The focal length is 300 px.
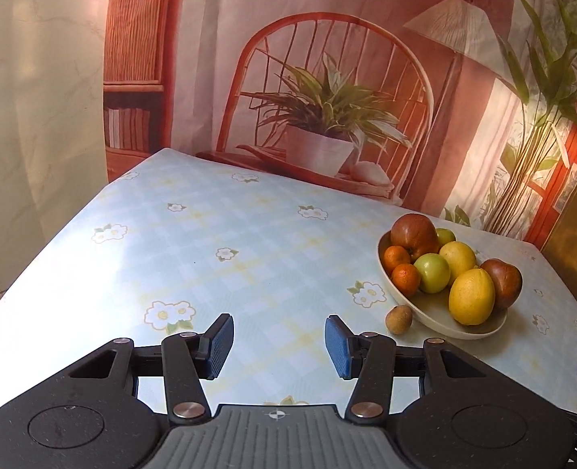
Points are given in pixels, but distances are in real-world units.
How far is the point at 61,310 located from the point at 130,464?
256mm

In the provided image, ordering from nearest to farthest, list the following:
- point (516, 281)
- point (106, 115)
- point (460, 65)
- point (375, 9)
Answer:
point (516, 281) < point (375, 9) < point (460, 65) < point (106, 115)

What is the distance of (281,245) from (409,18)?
488mm

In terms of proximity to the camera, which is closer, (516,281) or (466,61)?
(516,281)

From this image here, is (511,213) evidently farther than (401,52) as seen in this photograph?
Yes

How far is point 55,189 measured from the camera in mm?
727

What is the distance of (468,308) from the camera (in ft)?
0.90

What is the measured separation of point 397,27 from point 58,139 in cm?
91.1

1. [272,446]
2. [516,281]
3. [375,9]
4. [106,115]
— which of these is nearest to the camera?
[272,446]

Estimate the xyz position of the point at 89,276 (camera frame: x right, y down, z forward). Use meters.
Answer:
(-0.201, 0.041, 0.254)

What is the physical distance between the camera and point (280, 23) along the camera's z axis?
0.47 metres

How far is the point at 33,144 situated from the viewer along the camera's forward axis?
1.969ft

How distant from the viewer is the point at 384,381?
7.0cm

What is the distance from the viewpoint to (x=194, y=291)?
275 mm

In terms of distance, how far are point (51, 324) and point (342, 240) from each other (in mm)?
354

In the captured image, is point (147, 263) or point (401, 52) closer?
point (147, 263)

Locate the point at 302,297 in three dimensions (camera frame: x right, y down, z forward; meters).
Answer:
(0.014, 0.063, 0.297)

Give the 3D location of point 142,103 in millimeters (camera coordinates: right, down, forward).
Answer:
(-320, -297, 570)

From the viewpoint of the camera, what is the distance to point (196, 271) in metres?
0.30

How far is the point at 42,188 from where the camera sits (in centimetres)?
68.7

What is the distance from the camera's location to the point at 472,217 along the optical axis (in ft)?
2.15

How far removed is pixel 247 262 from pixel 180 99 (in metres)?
0.44

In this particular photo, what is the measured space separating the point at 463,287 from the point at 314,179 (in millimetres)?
416
